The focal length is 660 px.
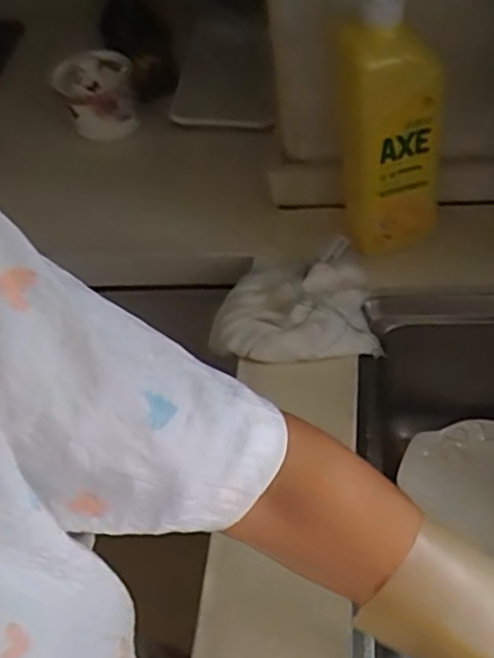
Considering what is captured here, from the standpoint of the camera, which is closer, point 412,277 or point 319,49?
point 319,49

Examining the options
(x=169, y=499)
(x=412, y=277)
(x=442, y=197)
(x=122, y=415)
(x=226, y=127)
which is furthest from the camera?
(x=226, y=127)

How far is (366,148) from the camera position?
0.615m

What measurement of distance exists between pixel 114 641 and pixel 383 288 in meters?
0.438

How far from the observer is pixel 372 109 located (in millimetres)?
586

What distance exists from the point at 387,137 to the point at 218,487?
0.410 m

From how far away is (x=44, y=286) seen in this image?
9.96 inches

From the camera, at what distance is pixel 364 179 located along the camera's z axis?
2.100 feet

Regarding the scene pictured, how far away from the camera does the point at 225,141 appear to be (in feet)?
2.811

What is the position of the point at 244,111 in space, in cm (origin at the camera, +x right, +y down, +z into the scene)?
(0.2, -26.2, 85.2)

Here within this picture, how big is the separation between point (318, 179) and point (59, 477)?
0.554 meters

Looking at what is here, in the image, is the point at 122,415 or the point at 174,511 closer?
the point at 122,415

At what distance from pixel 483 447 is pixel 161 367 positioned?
1.916 ft

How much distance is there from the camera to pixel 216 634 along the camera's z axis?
1.501ft

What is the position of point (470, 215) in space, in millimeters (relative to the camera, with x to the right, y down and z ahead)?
(255, -128, 744)

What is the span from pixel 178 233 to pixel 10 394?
2.147ft

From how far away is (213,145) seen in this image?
0.862 metres

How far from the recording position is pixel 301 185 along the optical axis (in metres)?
0.761

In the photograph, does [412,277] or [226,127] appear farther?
[226,127]

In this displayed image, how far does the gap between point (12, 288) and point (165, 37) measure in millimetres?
719

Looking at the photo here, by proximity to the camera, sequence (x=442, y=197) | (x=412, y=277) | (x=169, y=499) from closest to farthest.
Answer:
(x=169, y=499)
(x=412, y=277)
(x=442, y=197)

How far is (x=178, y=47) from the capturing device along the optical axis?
0.868 metres

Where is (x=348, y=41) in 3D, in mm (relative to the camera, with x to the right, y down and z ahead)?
(87, -236, 574)
